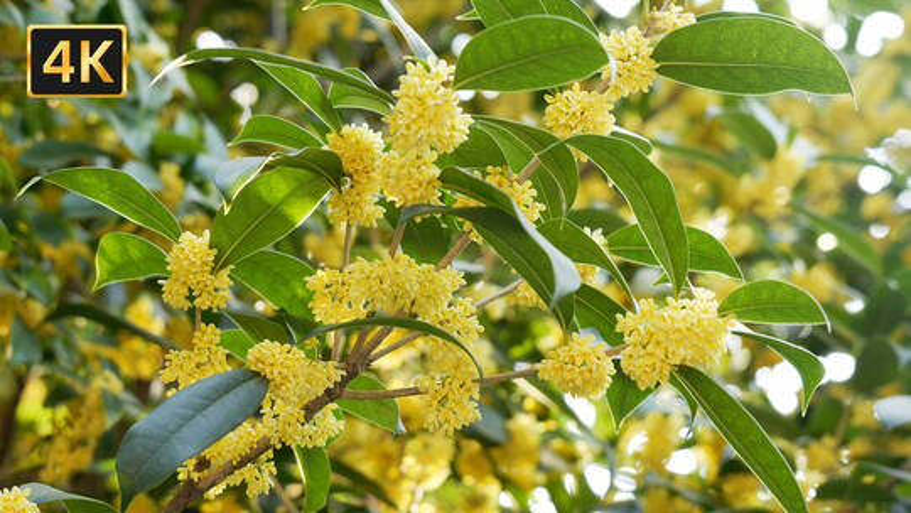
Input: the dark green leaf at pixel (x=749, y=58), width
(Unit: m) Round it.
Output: Best guess: 0.03 m.
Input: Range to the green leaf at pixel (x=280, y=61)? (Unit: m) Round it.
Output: About 0.54 m from the camera.
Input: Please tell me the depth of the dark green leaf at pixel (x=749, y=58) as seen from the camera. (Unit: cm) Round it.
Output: Its depth is about 57 cm.
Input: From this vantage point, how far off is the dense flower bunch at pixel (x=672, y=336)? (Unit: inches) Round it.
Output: Approximately 22 in.
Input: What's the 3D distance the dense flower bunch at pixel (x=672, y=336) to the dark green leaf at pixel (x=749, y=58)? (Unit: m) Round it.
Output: Straight line: 0.12 m.
